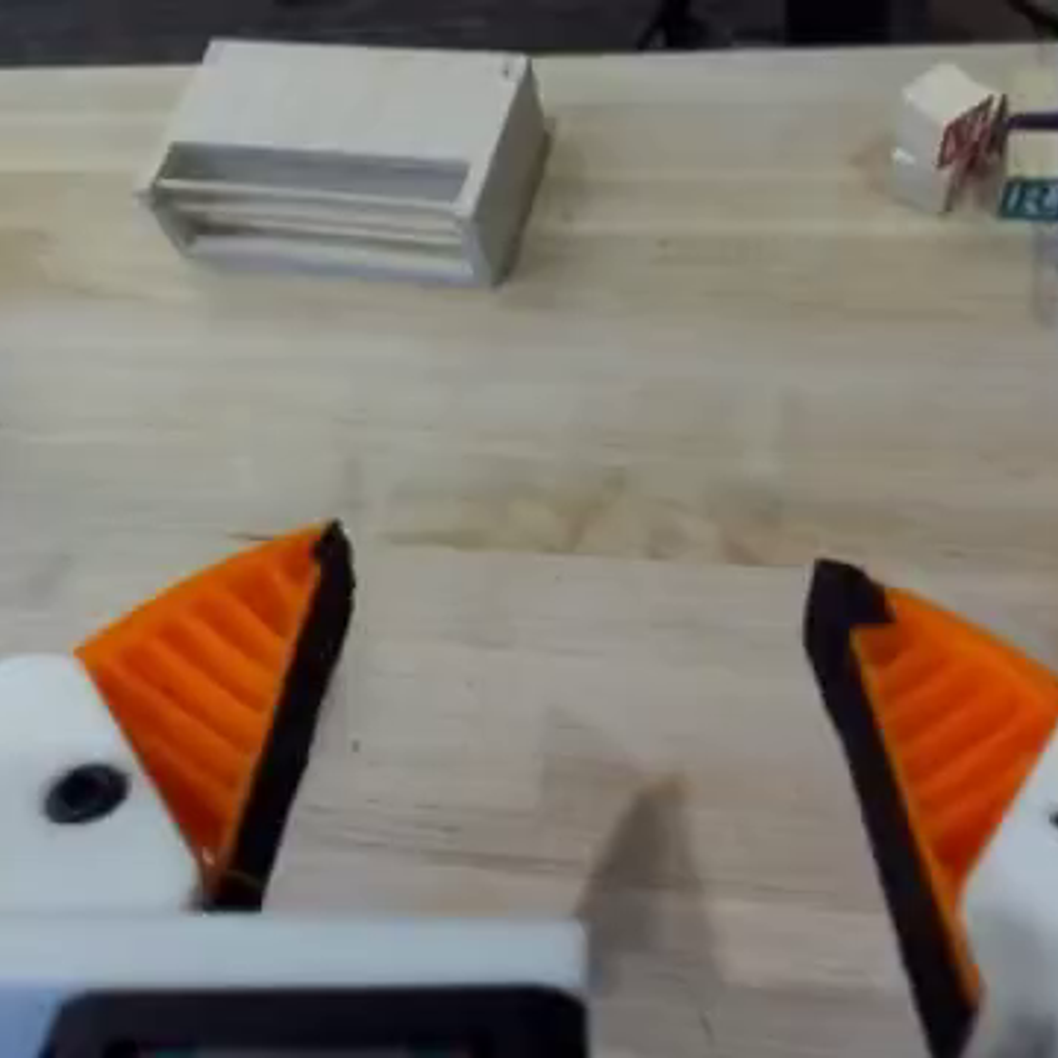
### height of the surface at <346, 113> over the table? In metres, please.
0.053 m.

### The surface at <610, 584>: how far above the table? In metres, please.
0.000 m.

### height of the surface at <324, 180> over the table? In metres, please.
0.034 m.

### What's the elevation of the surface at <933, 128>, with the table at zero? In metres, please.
0.053 m.

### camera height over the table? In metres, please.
0.431 m.

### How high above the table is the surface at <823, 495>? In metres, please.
0.000 m.

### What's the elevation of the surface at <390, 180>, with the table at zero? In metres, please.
0.038 m.

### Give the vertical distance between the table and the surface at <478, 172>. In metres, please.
0.054 m.

